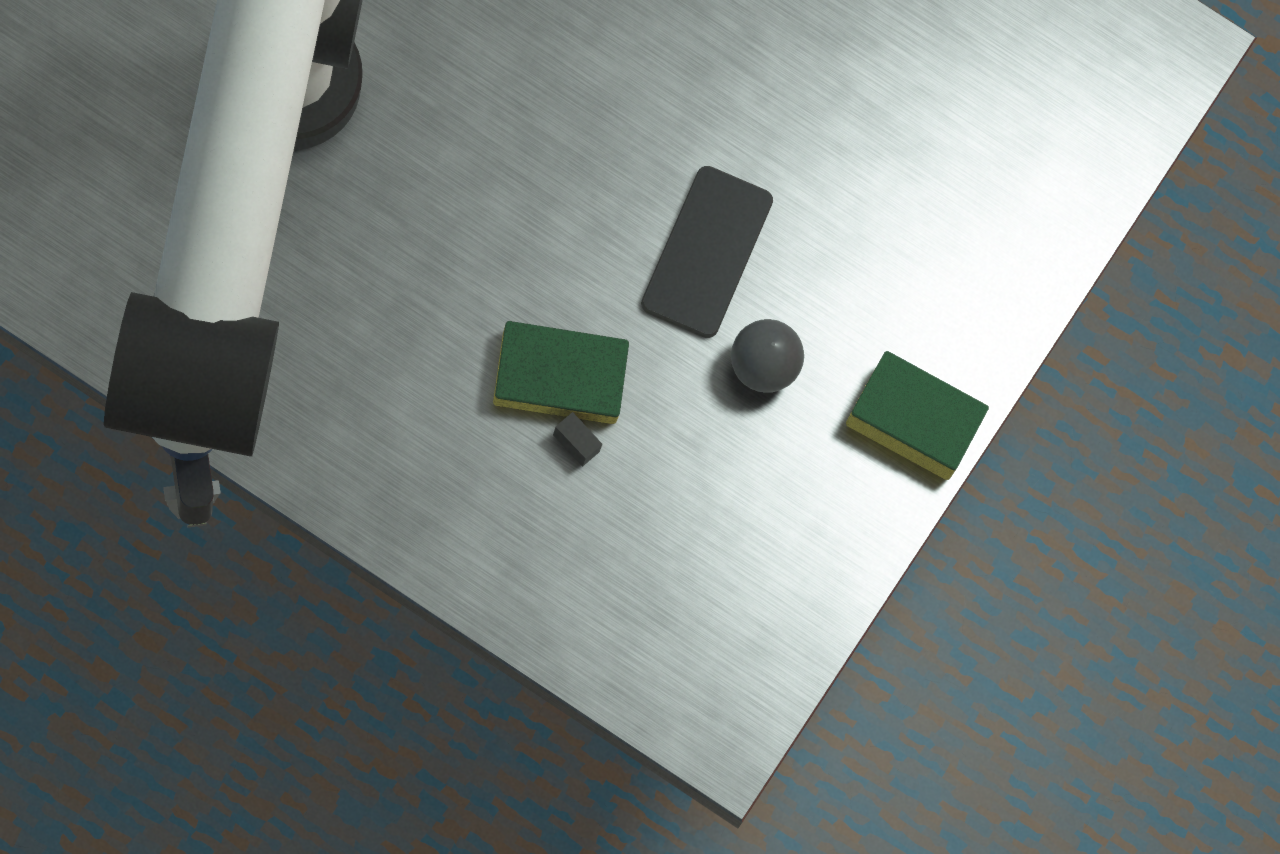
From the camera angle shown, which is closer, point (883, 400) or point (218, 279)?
point (218, 279)

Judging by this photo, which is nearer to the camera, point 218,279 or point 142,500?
point 218,279

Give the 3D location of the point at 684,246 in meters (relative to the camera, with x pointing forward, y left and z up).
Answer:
(3.759, -0.041, 0.166)

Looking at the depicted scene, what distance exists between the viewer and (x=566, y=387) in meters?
3.68

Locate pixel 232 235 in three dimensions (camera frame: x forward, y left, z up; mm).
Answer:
(3008, 300, 141)

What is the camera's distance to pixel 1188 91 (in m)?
3.88

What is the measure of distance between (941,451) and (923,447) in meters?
0.02

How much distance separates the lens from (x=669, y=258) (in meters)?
3.75

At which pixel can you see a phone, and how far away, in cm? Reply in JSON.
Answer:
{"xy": [707, 252], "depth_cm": 376.0}

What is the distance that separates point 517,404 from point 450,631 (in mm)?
215

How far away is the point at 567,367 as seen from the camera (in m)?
3.69

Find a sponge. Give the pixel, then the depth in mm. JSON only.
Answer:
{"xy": [917, 415], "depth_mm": 3706}

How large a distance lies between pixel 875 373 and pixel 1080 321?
1.02 meters

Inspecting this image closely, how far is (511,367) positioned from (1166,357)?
1.23 meters

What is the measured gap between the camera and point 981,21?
3874mm

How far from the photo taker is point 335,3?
3.52 m

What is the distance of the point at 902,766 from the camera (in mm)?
4500

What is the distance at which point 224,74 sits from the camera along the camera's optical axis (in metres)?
3.04

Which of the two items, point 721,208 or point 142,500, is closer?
point 721,208
